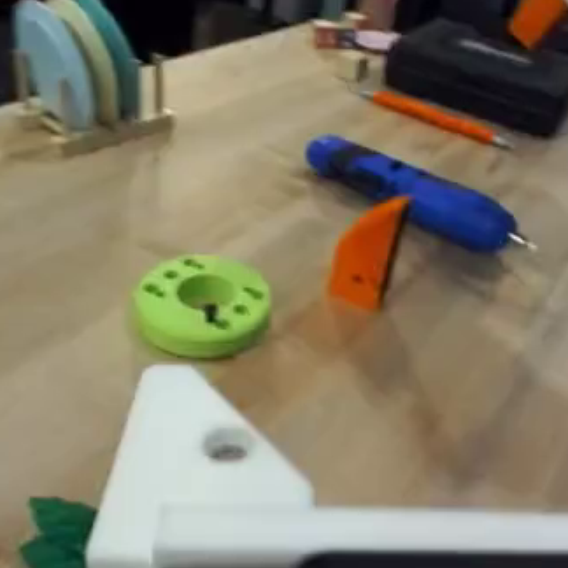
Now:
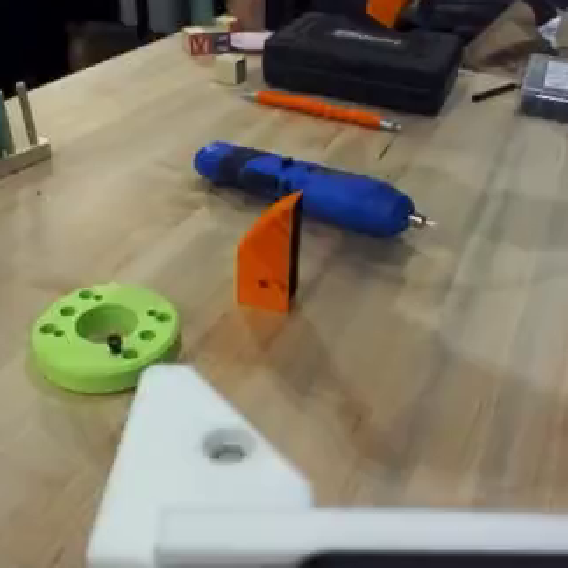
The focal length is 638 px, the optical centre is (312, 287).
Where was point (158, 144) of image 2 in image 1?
[272, 129]
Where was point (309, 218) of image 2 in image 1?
[410, 223]
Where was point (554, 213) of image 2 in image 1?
out of view
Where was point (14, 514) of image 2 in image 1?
[101, 452]
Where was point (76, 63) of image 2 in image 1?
[198, 38]
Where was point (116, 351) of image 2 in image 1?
[210, 320]
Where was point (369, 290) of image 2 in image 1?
[457, 302]
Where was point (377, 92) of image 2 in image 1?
[494, 106]
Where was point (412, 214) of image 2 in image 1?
[513, 234]
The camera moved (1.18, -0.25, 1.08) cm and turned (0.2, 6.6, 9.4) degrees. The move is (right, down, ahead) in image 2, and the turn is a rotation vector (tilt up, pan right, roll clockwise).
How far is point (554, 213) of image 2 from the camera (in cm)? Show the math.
In image 1: out of view, so can't triangulate
Depth ≈ 60.4 cm
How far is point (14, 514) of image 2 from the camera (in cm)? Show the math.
In image 1: (101, 452)
Lens distortion: small
Corrected for the turn = (101, 452) rotated by (-0.2, -6.6, -9.4) degrees = (48, 502)
Parallax in x = 48 - 14 = 34 px
Pixels from centre = 48 - 312 = -264 px
Depth = (focal length · move right - pixels from centre · move ahead) / parallax = (638 · 1.18 - (-264) · 1.08) / 34 = (752.84 - (-285.12)) / 34 = 1037.96 / 34 = 30.5 cm
